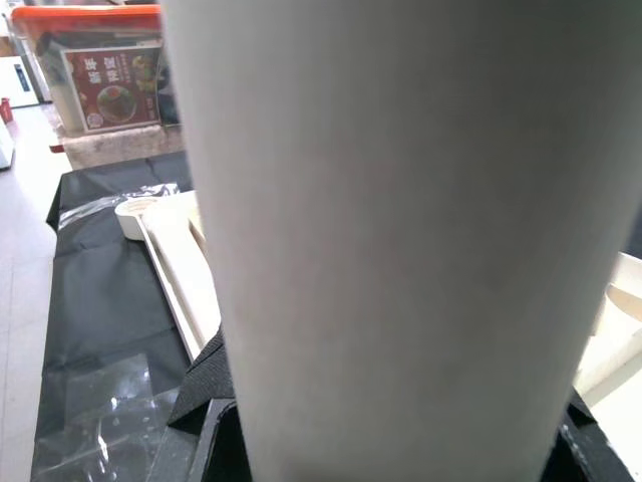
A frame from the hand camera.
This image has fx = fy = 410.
How far away does point <80, 76> sit from the point where this was shot in m? Round it.
=> Approx. 0.98 m
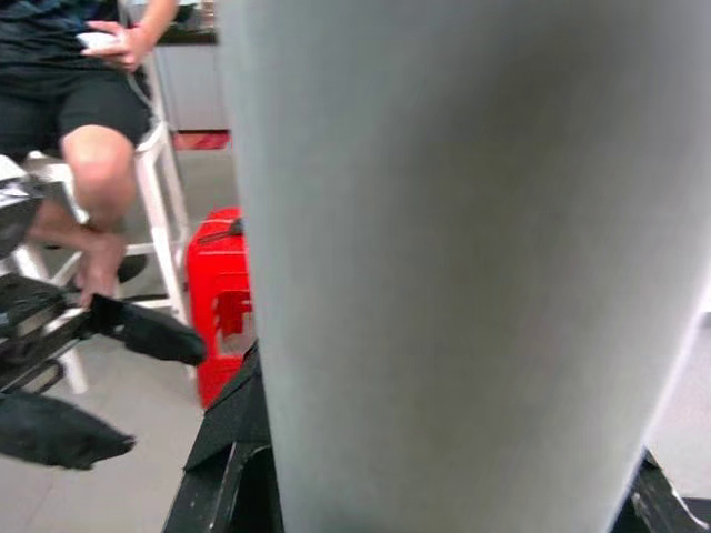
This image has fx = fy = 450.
How far away does point <382, 393> sit from the point where this was shot in m? Round it.
=> Approx. 0.06 m
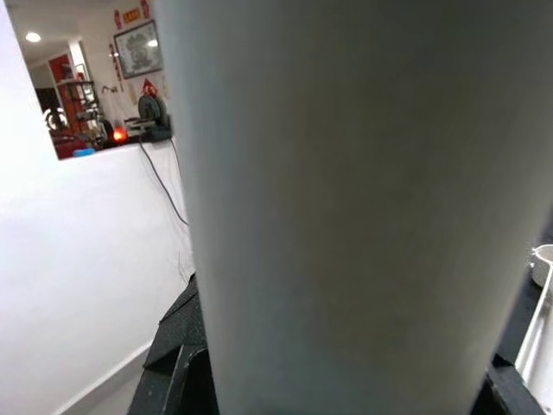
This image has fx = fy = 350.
How far away does point <224, 301> sit from the point where this was shot in m? Round it.
=> Approx. 0.06 m
